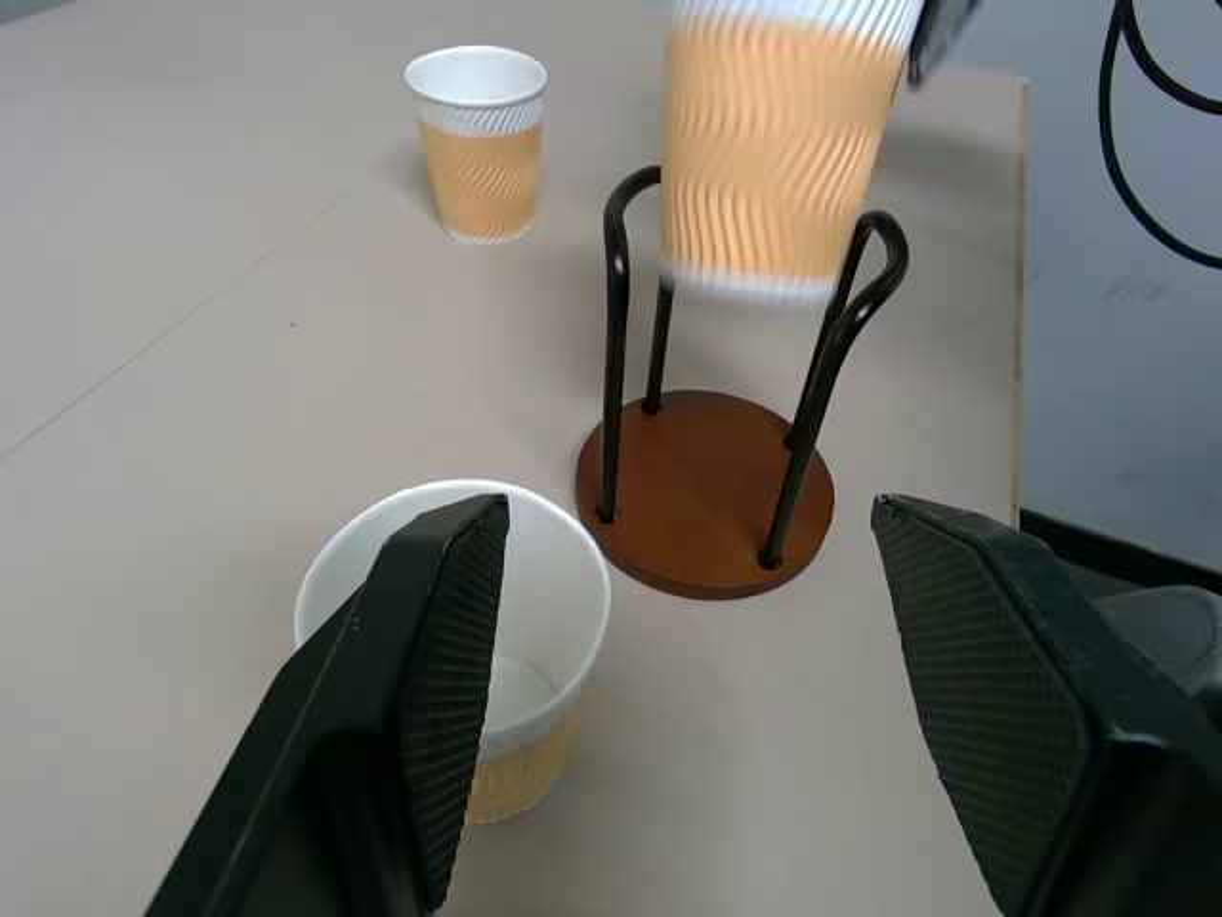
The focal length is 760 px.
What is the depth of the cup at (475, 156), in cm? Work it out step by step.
True size ≈ 10.0 cm
Edges: (475, 46), (475, 241)
Apparent size = 241 - 46 = 195 px
Depth = focal length · true size / apparent size = 760 · 10.0 / 195 = 39.0 cm
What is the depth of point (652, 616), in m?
0.28
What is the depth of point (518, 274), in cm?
40.6
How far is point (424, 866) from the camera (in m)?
0.07
